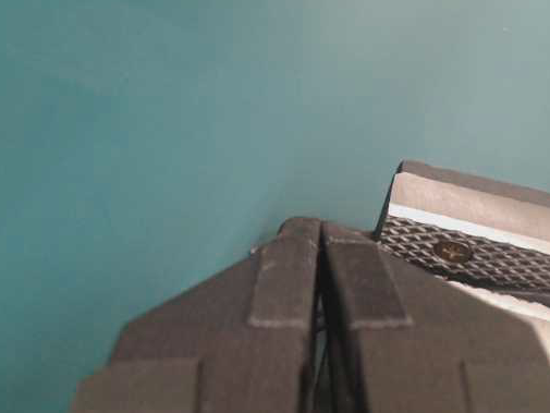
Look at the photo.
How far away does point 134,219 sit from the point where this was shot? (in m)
0.256 m
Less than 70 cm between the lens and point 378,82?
yep
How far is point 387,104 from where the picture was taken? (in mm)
300 mm
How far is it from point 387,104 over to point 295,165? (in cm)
5.4 cm
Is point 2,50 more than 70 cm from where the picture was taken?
nope
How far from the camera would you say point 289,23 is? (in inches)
12.8 in
